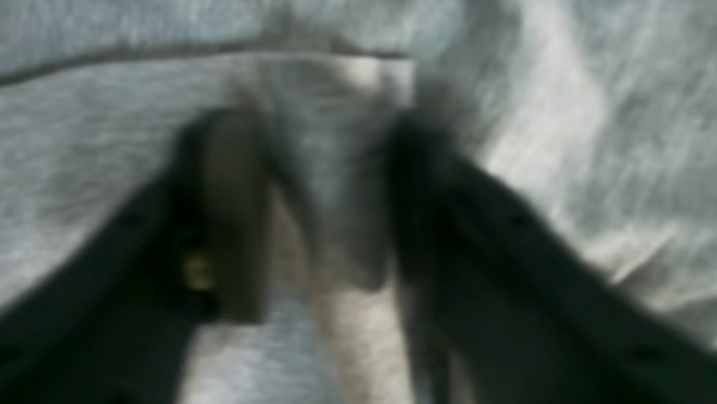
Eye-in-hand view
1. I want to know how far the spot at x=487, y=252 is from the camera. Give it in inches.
3.1in
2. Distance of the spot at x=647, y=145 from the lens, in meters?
0.108m
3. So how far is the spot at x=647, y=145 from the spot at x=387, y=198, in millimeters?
55mm
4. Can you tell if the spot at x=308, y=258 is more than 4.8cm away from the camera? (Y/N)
Y
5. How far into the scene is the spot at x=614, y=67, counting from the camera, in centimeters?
10.7cm
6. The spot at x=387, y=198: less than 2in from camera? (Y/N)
N
